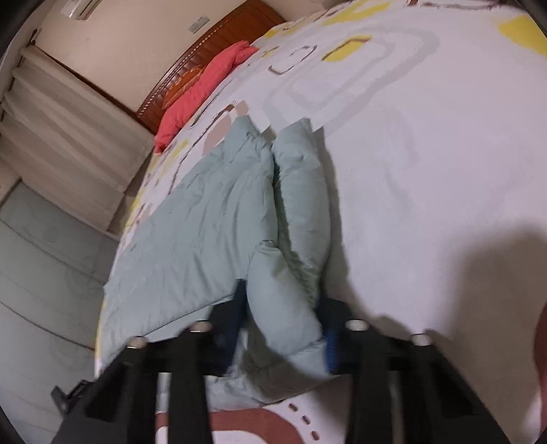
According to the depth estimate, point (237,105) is 0.44 m from the camera.
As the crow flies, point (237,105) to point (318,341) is 0.49 m.
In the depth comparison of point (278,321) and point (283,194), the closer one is point (278,321).
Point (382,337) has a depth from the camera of 0.06 m.
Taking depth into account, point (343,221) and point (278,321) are 0.07 m apart.
